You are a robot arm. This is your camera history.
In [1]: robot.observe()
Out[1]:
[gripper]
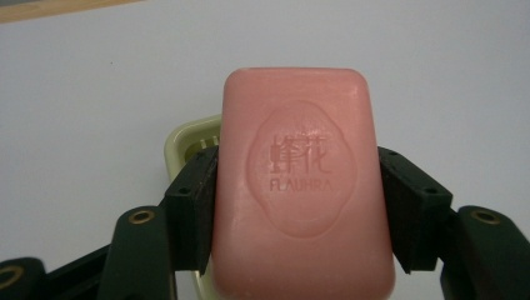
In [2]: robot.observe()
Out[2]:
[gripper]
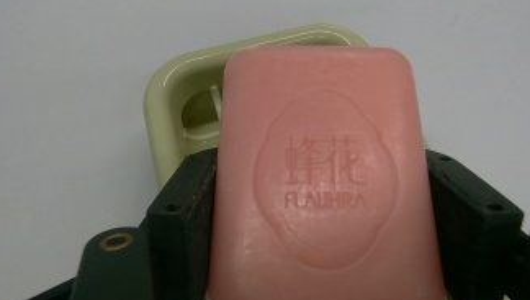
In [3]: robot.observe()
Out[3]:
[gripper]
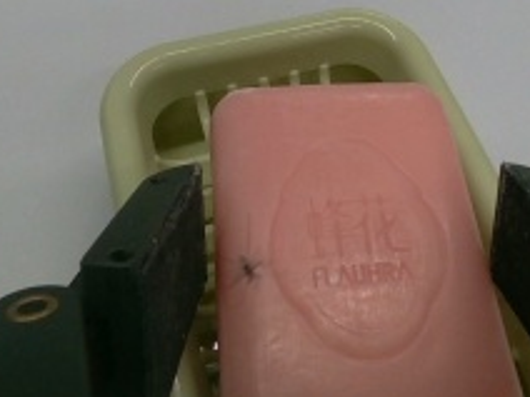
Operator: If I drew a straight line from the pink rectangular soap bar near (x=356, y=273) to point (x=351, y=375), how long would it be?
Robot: 14mm
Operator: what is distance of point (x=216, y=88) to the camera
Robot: 143mm
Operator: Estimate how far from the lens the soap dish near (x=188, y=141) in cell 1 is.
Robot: 179mm
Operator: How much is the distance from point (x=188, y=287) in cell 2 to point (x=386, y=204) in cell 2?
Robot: 42mm
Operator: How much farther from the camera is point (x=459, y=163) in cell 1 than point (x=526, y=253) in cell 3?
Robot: 129mm
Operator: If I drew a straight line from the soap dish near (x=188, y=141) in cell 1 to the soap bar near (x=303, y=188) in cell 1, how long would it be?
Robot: 125mm
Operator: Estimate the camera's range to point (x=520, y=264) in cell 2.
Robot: 61mm
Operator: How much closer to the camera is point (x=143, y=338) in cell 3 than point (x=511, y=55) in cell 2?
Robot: 98mm
